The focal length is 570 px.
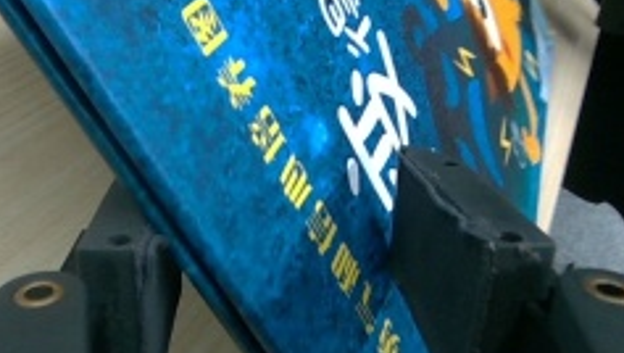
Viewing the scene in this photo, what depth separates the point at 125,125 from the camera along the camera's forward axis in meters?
0.061

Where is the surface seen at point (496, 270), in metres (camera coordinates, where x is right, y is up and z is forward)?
(0.022, -0.011, 0.072)

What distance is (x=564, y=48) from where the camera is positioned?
1.202 ft

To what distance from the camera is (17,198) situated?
125 millimetres

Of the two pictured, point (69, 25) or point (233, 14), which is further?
point (233, 14)

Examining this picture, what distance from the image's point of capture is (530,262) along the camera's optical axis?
2.86 inches

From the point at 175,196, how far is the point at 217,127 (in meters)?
0.012

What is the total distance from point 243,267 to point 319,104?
0.033 metres

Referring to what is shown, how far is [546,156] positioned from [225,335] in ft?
0.647

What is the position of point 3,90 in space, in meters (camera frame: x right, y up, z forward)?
(-0.078, 0.022, 0.136)

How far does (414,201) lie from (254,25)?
37 millimetres

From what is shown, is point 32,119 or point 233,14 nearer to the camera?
point 233,14

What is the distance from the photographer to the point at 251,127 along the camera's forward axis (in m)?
0.078

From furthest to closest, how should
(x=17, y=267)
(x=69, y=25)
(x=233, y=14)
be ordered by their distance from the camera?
1. (x=17, y=267)
2. (x=233, y=14)
3. (x=69, y=25)

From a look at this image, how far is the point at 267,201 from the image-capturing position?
0.078 meters

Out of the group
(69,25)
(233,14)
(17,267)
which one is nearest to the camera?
(69,25)

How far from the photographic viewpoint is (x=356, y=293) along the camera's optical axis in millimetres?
93

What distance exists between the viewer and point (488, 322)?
7.6 centimetres

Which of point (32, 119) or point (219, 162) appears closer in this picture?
point (219, 162)

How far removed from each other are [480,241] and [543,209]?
191mm

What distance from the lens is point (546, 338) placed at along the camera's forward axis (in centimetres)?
7.3

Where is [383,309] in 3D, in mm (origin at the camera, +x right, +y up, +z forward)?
(11, -22, 99)
